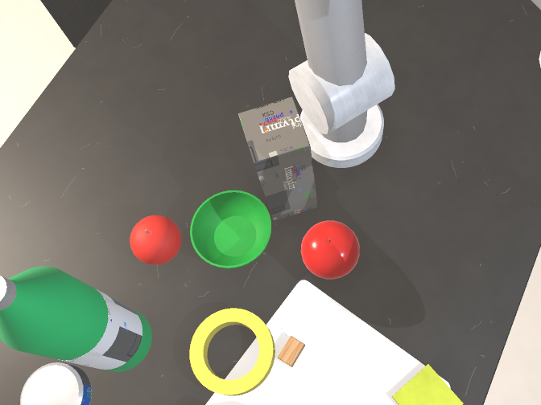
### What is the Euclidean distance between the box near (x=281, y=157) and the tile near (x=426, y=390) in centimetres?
Around 35.7 centimeters.

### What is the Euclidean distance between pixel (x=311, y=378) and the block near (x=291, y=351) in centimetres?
Around 4.5 centimeters.

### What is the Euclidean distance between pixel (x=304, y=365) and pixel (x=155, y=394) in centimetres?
Around 20.6 centimeters.

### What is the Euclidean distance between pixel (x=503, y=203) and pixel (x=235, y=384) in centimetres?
Around 46.1 centimeters.

